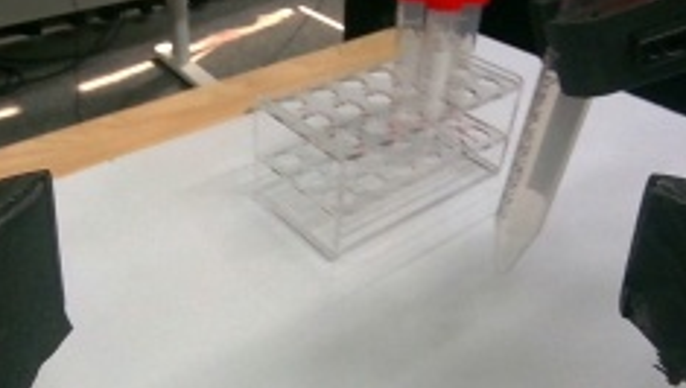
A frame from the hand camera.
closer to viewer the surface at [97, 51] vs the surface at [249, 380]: The surface at [249, 380].
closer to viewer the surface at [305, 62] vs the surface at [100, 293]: The surface at [100, 293].
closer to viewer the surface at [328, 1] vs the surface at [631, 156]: The surface at [631, 156].
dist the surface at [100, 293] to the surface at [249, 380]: 10cm.
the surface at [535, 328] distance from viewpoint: 34cm.
